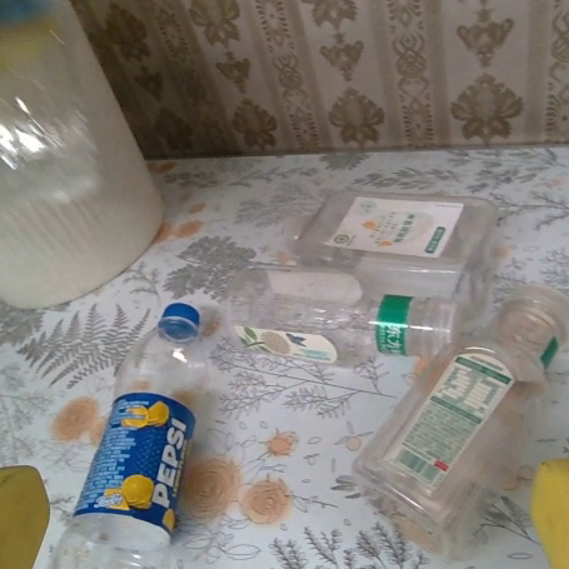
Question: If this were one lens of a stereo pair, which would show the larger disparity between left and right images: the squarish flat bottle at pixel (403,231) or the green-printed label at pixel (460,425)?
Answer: the green-printed label

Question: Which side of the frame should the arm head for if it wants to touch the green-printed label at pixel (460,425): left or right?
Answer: right

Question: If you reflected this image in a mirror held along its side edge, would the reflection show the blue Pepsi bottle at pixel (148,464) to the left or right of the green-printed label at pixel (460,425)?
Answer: right

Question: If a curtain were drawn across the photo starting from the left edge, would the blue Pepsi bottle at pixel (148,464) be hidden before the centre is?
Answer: yes

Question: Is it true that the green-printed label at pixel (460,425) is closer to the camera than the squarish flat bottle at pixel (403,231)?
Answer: yes

